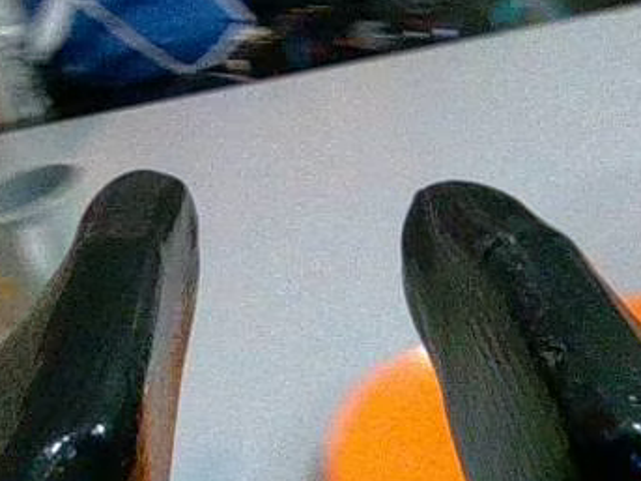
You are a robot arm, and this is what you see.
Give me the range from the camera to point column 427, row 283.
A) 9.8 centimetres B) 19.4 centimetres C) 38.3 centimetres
A
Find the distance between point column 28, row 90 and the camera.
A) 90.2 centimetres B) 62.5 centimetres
A
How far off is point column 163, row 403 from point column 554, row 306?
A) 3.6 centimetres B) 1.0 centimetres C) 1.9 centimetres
A
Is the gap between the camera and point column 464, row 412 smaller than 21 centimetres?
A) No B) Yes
B
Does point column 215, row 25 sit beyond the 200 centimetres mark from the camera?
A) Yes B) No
B
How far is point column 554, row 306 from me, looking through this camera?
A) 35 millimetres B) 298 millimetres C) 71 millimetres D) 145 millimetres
C
